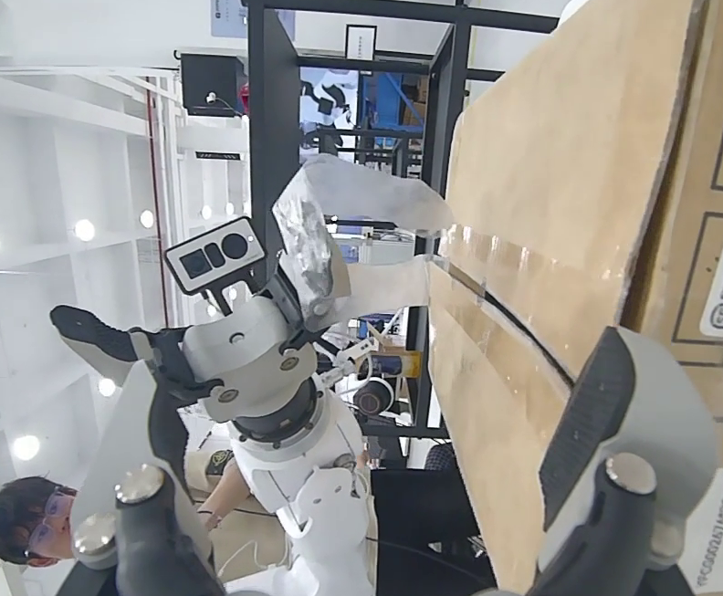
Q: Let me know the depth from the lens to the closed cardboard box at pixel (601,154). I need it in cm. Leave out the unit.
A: 12.2
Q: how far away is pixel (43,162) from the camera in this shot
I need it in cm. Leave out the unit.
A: 389.8
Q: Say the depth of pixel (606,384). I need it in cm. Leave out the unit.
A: 8.4
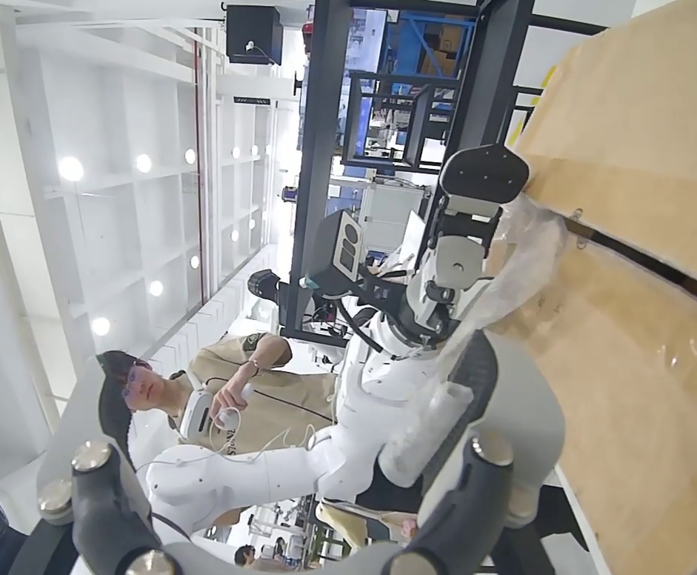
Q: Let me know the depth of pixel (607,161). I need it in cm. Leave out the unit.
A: 20.7
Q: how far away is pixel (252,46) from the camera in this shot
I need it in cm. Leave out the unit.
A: 288.3
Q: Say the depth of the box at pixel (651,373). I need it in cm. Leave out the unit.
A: 15.6
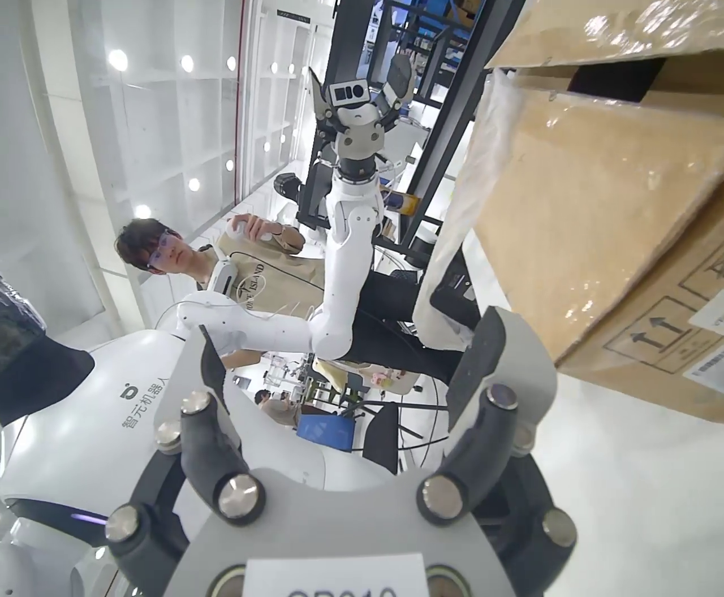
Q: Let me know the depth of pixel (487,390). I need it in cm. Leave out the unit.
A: 7.2
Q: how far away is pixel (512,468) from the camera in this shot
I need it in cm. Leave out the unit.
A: 7.3
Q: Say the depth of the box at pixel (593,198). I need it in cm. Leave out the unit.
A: 12.2
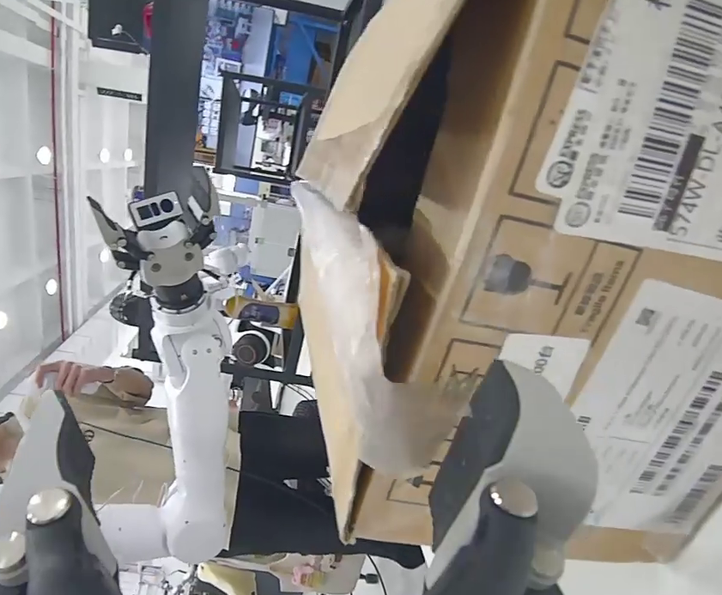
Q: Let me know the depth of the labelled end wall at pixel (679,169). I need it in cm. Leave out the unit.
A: 12.9
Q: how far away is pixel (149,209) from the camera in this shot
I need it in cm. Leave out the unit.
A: 49.4
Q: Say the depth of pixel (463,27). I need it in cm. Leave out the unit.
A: 14.3
